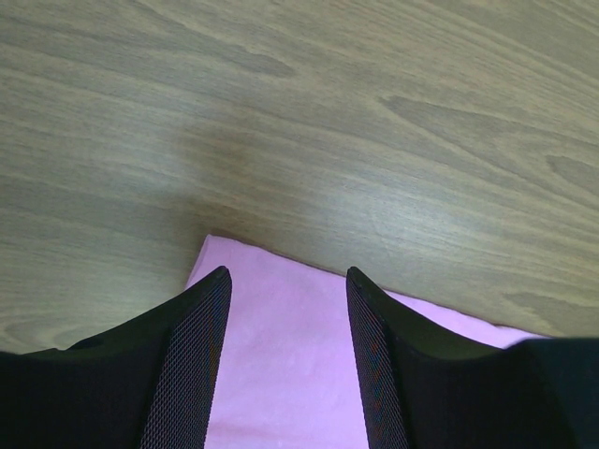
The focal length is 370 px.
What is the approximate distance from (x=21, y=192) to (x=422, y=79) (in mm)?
215

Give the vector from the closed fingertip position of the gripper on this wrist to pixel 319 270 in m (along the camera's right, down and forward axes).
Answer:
(0.017, 0.005, 0.063)

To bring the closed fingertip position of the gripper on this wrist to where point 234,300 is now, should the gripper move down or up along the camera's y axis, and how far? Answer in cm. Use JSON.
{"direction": "down", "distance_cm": 2.1}

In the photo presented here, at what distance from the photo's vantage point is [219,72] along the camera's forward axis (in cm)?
18.2

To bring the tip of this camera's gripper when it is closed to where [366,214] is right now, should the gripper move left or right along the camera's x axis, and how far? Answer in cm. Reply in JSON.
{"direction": "right", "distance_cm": 4.4}

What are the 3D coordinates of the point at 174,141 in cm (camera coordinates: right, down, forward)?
(-6.4, -4.4, 18.3)

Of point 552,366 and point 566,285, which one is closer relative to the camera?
point 552,366

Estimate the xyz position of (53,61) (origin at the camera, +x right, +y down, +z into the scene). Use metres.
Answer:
(-0.113, -0.077, 0.165)

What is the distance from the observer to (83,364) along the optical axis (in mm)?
50

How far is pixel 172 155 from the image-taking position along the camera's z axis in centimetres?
18.4

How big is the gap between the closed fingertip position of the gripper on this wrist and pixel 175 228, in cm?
7.5

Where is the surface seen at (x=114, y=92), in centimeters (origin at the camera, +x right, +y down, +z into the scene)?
(-8.9, -6.5, 17.3)

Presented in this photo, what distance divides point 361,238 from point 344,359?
0.252 ft

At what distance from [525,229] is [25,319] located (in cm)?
29.7

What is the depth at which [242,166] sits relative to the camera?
19.3 cm

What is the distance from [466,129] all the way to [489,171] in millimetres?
31

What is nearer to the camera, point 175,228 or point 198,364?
point 198,364

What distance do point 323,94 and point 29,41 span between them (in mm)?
138

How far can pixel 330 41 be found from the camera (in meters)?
0.19

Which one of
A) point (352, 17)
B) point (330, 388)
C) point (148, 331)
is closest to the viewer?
point (148, 331)

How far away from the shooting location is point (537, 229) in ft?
0.80

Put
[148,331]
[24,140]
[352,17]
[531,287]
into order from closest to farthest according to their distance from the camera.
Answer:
[148,331] < [24,140] < [352,17] < [531,287]

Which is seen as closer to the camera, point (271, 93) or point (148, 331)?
point (148, 331)

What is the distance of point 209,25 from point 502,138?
181 millimetres

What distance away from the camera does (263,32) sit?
183 millimetres

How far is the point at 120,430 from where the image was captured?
63mm

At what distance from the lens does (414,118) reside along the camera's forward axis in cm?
20.9
